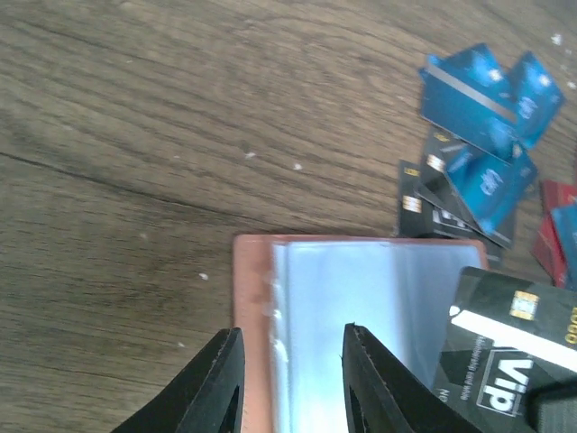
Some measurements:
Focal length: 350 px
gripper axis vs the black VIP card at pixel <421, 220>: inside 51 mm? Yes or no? No
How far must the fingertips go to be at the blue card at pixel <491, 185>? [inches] Around 8.0 in, I'd say.
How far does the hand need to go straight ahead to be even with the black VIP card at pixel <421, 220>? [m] Approx. 0.118 m.
